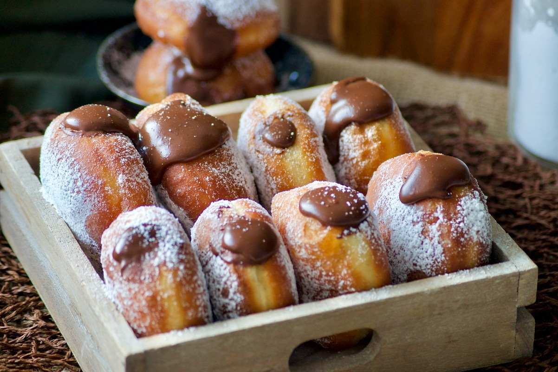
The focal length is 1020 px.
Which is closer to where the photo was taken from, the doughnut near column 331, row 246 or the dark ceramic plate? -> The doughnut
Can you tell how far point column 343, row 37 is from the camera in meters? -> Around 1.012 m
How far back from the lens is point column 482, row 64 in meters? -> Around 0.966 m
Distance, the doughnut near column 331, row 246 to the dark ceramic plate near column 135, row 43 in meters? -> Around 0.428 m
Point column 538, row 103 — depth in meters? -> Around 0.724 m
